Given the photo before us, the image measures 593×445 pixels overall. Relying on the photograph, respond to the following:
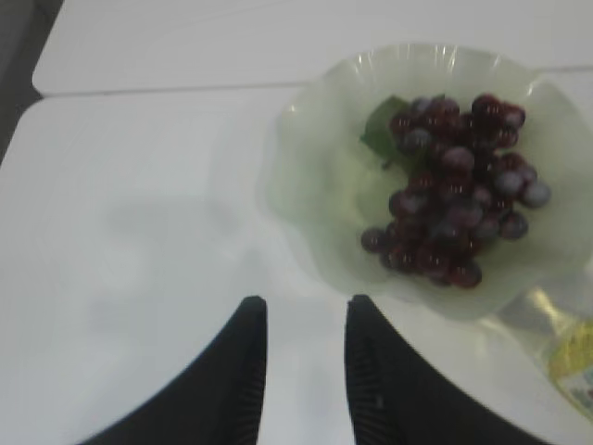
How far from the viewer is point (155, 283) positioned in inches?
13.11

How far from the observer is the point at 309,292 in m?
0.317

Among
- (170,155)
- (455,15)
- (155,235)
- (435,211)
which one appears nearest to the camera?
(435,211)

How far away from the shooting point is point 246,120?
0.395m

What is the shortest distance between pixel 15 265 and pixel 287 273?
211 millimetres

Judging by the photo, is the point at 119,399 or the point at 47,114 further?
the point at 47,114

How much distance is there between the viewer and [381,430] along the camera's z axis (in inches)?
3.10

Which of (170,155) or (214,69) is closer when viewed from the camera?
(170,155)

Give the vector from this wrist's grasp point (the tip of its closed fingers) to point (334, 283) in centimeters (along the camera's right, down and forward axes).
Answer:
(2.4, 2.1, 19.7)

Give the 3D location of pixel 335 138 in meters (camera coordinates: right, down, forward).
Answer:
(0.031, -0.054, 0.361)

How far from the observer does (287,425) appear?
280 millimetres

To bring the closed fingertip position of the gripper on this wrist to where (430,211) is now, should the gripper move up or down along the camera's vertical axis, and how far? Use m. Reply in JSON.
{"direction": "up", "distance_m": 0.029}

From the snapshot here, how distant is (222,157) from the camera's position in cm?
37.9

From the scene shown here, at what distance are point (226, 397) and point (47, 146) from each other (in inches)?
15.76

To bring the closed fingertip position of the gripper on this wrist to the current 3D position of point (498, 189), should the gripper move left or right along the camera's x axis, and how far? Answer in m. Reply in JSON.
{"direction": "right", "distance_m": 0.118}

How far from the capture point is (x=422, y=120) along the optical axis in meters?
0.297

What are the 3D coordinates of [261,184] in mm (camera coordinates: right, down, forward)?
(-28, -19, 363)

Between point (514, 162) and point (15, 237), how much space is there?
0.369 metres

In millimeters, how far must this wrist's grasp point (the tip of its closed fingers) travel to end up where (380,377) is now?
42

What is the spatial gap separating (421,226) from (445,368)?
0.090m

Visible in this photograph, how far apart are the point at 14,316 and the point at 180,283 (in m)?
0.123

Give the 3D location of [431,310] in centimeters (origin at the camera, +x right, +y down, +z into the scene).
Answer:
(8.8, 6.8, 30.1)

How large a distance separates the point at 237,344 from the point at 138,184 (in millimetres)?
311

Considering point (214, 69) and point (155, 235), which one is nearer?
point (155, 235)

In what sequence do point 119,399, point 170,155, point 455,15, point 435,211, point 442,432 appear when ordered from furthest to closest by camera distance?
point 455,15, point 170,155, point 119,399, point 435,211, point 442,432

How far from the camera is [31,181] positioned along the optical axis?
389mm

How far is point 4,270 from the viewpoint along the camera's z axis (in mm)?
352
